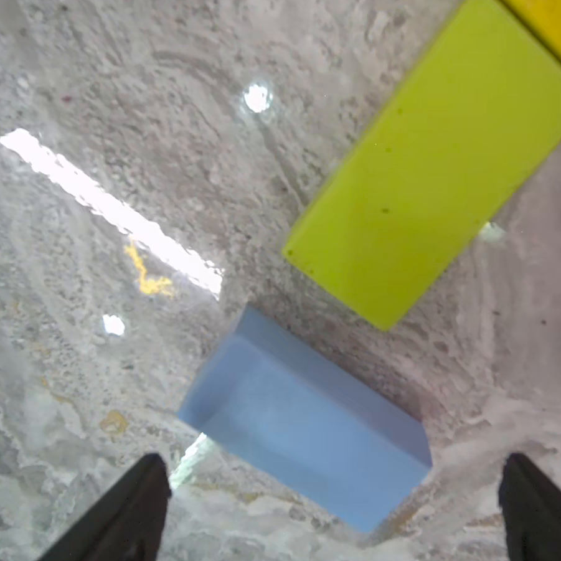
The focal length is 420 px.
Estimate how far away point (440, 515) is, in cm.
13.1
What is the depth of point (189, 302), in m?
0.110
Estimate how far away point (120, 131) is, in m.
0.097
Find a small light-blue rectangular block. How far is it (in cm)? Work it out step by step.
Location: (284, 410)
Edge pixels: (209, 358), (407, 494)
Apparent size = √((407 - 209)² + (494 - 358)²) = 240 px
Real size ≈ 6.1 cm
Depth = focal length · real size / apparent size = 420 · 6.1 / 240 = 10.7 cm
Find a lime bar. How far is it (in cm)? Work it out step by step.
Location: (487, 103)
Edge pixels: (376, 117), (495, 211)
Apparent size = √((495 - 376)² + (211 - 117)²) = 152 px
Real size ≈ 3.0 cm
Depth = focal length · real size / apparent size = 420 · 3.0 / 152 = 8.3 cm
